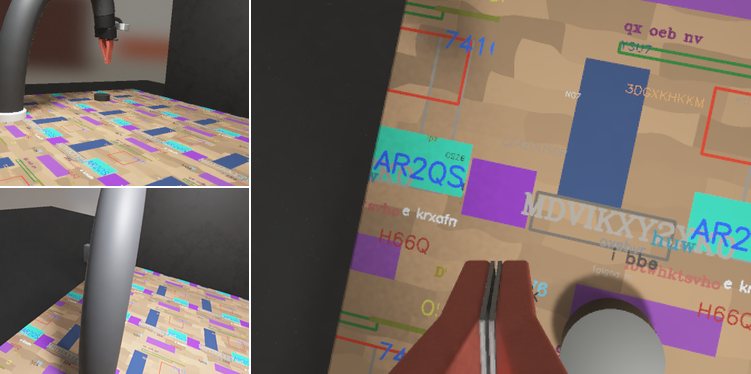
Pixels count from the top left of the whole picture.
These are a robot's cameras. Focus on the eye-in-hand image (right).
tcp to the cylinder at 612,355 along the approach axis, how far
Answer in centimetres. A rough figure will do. Approximately 8 centimetres
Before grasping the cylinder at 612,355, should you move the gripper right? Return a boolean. True
